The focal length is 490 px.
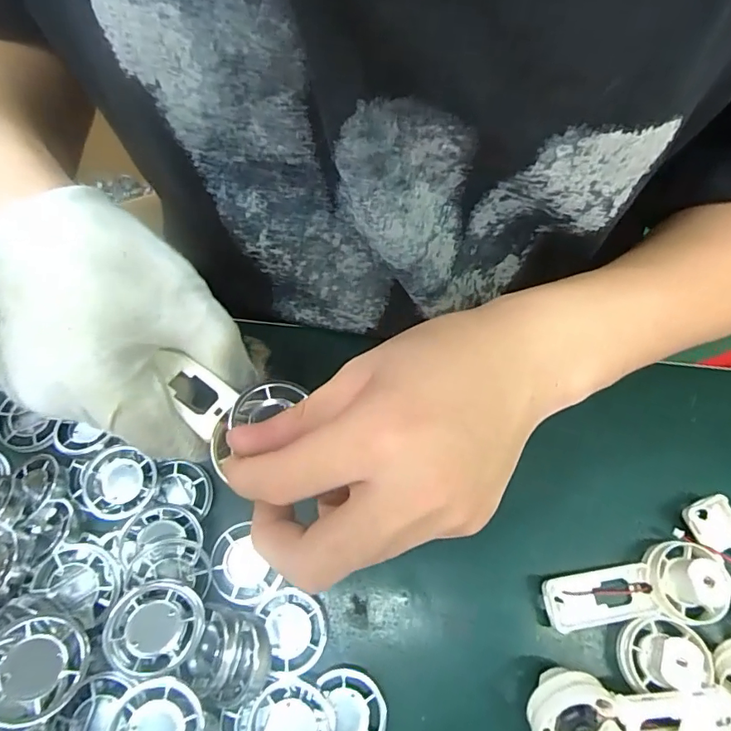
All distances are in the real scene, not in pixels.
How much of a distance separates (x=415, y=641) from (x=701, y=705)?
13.0 centimetres

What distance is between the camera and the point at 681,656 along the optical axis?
0.225 meters

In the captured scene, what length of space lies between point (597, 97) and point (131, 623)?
0.928ft

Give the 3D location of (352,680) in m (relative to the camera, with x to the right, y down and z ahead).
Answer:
(-0.006, 0.152, 0.237)

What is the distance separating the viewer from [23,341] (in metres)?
0.181

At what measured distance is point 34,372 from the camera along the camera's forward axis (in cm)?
18.1

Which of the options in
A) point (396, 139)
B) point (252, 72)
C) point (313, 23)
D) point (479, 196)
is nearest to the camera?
point (313, 23)

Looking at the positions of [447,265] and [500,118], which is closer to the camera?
[500,118]

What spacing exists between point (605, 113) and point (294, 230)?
148 mm

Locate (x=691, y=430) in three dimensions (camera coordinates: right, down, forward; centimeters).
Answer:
(19.3, 3.9, 29.2)

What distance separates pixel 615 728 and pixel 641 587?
0.068 m

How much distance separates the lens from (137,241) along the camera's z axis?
0.197 metres

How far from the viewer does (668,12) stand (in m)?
0.155

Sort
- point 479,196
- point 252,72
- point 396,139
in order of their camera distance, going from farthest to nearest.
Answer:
point 479,196 → point 396,139 → point 252,72

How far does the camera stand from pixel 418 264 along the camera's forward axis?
24.0 centimetres

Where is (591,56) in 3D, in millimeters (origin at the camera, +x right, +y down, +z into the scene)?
(75, -103, 164)

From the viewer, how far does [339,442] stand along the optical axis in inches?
6.28

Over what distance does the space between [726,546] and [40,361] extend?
0.338 meters

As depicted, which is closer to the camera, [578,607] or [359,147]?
[359,147]

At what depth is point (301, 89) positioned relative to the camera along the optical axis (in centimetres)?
18.4

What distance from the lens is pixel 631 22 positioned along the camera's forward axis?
0.510 ft

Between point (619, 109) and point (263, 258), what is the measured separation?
6.97 inches

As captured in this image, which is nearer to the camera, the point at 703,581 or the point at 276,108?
the point at 276,108
